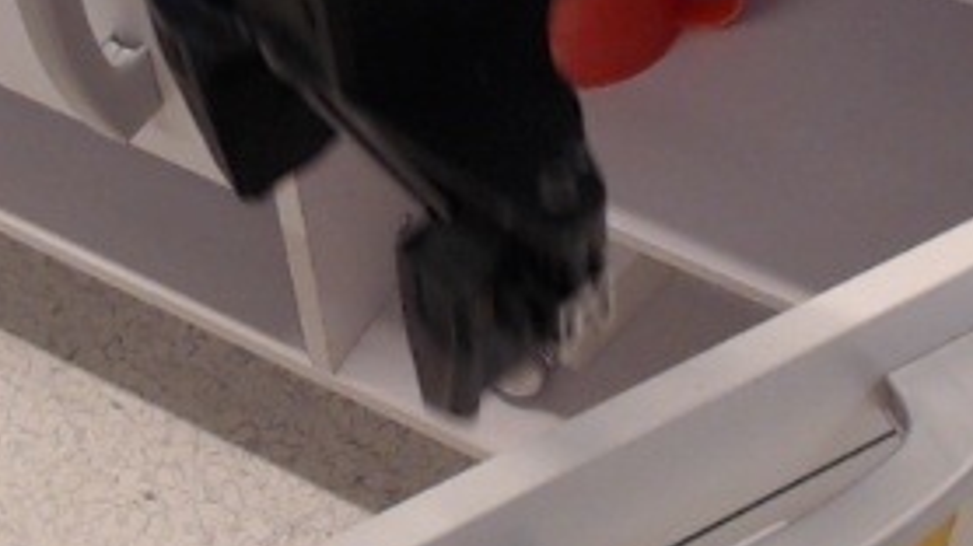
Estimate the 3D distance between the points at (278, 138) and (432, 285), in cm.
7.0
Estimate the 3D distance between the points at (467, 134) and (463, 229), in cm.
1.5
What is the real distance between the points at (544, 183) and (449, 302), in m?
0.023
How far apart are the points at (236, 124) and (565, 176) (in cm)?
8.1
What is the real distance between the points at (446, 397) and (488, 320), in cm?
3.1
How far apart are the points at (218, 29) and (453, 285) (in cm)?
6.2
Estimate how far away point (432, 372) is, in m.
0.321
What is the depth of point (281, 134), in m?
0.356
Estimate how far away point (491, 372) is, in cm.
33.1
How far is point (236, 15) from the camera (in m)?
0.327
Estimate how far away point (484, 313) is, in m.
0.295
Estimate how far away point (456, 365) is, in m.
0.305
